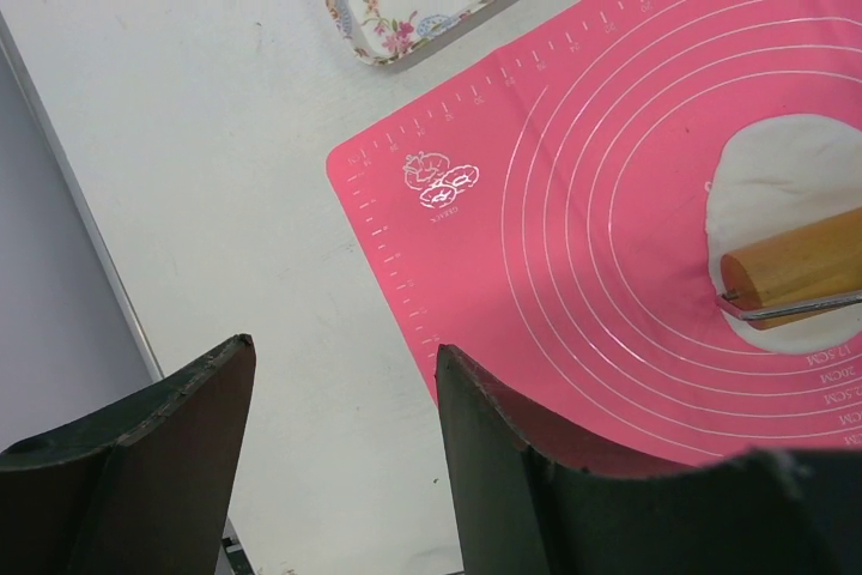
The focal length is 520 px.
Nudging the dough sideways with fingers on its left side in the camera's view: toward the gripper or away from the gripper? Away from the gripper.
Left or right: which direction should I push the wooden rolling pin to widen its gap from the photo's centre line? Right.
